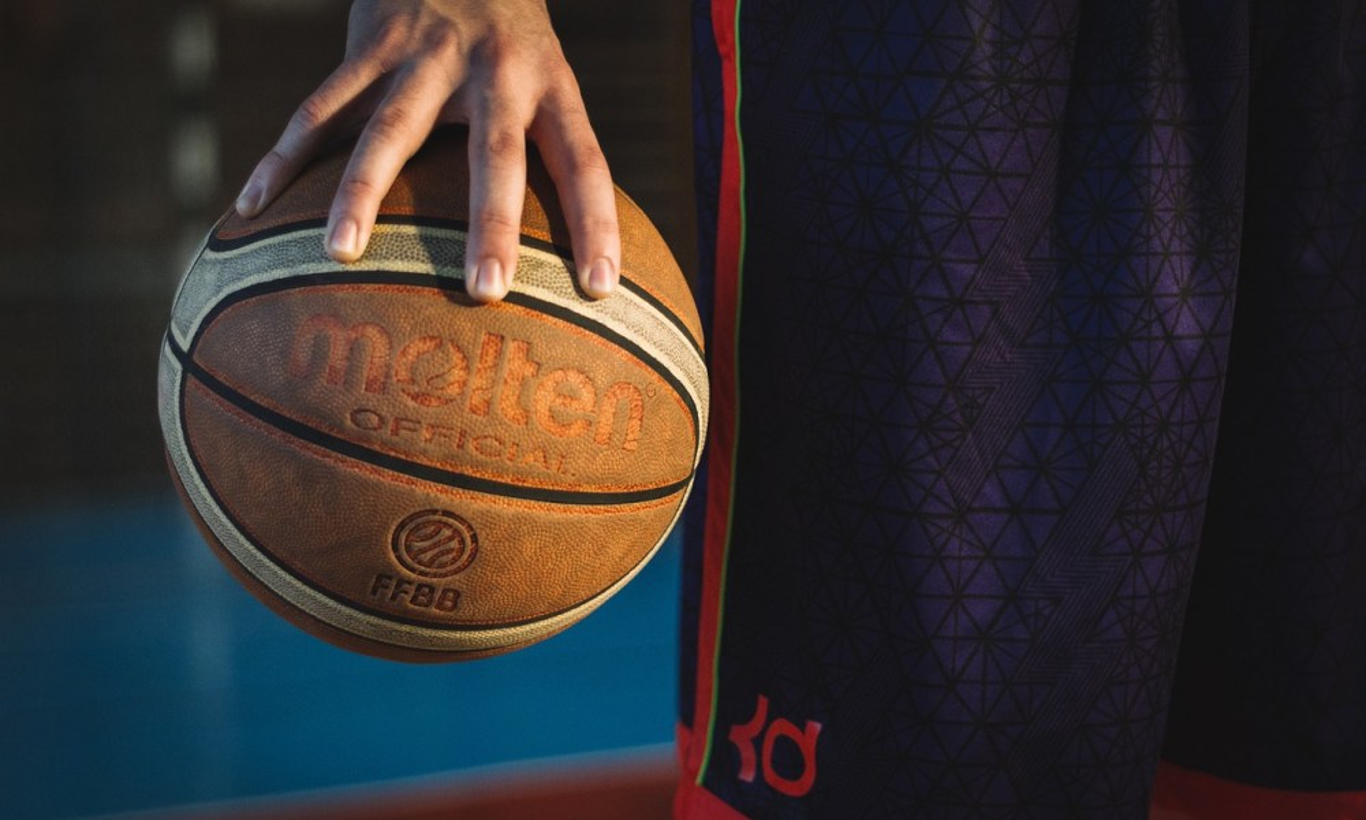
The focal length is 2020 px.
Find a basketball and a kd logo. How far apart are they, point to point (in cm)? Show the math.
Basketball: at (429, 416), depth ≈ 85.9 cm
Kd logo: at (767, 749), depth ≈ 97.7 cm
Difference across the image ≈ 21.9 cm
Depth difference = 97.7 − 85.9 = 11.8 cm
Total distance = √(difference across the image² + depth difference²) = √(21.9² + 11.8²) = 24.9 cm
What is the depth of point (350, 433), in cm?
86.3
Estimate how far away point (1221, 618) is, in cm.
103.6
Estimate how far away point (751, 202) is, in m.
0.952
